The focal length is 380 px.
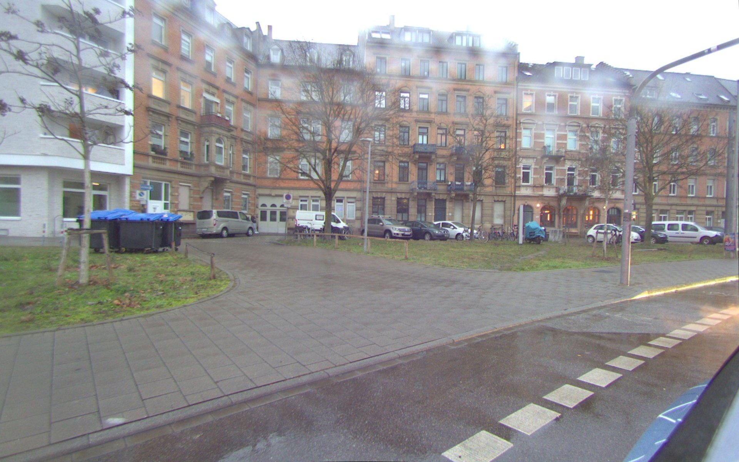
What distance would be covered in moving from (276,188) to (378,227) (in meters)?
15.0

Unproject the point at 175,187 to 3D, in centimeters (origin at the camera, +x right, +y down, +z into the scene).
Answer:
(-1384, -274, 2791)

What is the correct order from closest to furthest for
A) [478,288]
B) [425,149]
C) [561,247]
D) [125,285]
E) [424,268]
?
1. [125,285]
2. [478,288]
3. [424,268]
4. [561,247]
5. [425,149]

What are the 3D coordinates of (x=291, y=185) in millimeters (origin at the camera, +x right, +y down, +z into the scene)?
(-7171, -3824, 37237)

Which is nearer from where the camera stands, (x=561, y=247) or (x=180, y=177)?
(x=561, y=247)

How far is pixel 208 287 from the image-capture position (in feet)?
25.6

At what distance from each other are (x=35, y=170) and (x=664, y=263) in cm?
3108

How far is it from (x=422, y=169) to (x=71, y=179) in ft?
93.6

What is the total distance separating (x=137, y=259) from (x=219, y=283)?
5109 millimetres

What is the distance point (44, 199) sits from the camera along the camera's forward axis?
843 inches

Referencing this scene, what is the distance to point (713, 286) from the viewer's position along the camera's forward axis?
417 inches

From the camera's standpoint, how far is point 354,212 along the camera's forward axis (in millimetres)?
38280

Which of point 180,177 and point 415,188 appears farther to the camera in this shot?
point 415,188

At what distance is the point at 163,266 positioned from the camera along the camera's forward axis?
10.5 m

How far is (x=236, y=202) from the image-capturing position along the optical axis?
34.3 meters

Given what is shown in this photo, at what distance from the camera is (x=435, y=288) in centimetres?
823

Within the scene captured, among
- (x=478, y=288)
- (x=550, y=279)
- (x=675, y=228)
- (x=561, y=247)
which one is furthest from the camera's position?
(x=675, y=228)

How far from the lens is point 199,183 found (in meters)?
30.1

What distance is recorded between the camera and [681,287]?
399 inches

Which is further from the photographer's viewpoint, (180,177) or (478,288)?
(180,177)

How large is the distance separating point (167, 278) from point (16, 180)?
2293 cm

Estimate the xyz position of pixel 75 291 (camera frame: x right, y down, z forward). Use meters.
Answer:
(-5.01, 1.08, 6.63)

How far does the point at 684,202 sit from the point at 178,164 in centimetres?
5096
